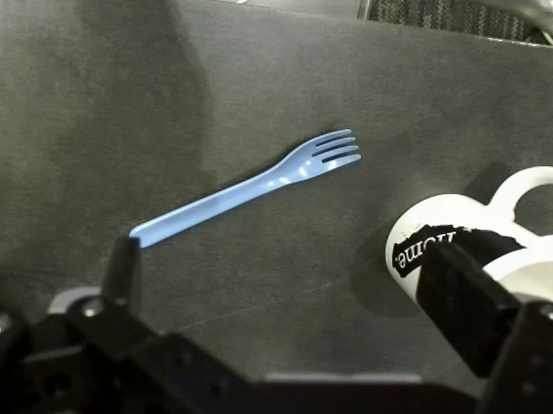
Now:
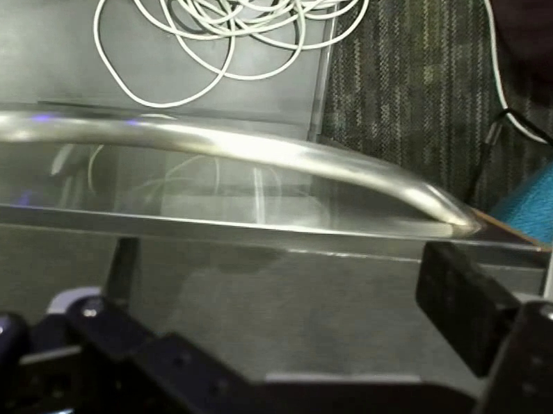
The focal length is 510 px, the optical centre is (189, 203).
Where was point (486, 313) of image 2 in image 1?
on the gripper
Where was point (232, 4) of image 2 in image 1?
out of view
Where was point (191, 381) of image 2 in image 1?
on the gripper
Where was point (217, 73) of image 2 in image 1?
out of view
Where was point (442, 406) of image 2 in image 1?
on the gripper
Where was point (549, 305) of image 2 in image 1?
on the gripper
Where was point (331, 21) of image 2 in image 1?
out of view
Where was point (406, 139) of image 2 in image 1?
hidden
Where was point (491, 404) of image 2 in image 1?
on the gripper
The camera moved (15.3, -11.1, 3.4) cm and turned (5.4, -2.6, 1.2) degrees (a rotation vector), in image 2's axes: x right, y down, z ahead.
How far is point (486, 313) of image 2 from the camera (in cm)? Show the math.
Match in image 1: it moves with the camera, so can't triangulate
Estimated depth ≈ 12.7 cm
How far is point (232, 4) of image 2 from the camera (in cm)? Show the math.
Match in image 1: out of view, so can't triangulate
Estimated depth ≈ 108.7 cm
